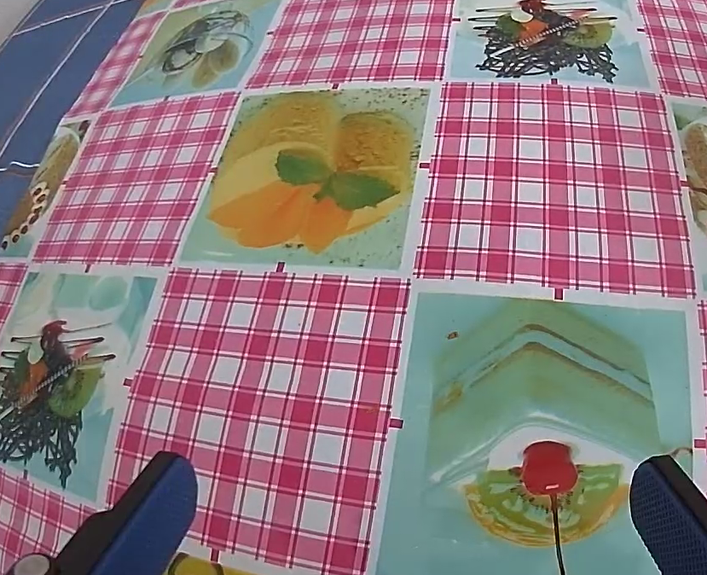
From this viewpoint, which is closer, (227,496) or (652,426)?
(652,426)

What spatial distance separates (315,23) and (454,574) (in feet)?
1.10

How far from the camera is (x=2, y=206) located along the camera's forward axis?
0.34 metres

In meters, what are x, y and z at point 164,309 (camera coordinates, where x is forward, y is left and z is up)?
(0.248, 0.094, -0.010)

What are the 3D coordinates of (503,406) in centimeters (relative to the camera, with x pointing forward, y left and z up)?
(18.8, -5.6, -4.5)

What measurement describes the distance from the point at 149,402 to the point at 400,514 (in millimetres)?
124

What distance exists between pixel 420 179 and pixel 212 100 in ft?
0.51

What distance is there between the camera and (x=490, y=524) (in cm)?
16.9

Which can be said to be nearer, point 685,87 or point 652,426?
point 652,426

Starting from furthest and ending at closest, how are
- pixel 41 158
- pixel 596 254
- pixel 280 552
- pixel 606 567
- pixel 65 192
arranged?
pixel 41 158 → pixel 65 192 → pixel 596 254 → pixel 280 552 → pixel 606 567

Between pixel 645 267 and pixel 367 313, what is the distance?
0.12 meters

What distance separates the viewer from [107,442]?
22.1 cm

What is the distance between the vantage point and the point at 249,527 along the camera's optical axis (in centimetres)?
18.9

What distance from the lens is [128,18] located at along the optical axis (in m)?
0.42

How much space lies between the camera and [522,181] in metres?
0.23

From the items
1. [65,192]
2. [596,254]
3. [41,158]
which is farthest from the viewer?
[41,158]

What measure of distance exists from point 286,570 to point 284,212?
16.4 cm

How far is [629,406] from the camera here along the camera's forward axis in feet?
0.57

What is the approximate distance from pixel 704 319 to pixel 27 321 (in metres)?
0.35

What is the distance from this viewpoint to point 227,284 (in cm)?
24.5

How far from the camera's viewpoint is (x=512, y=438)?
0.18 meters

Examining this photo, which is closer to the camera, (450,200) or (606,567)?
(606,567)

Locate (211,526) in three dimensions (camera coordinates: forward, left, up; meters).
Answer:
(0.192, 0.060, -0.096)
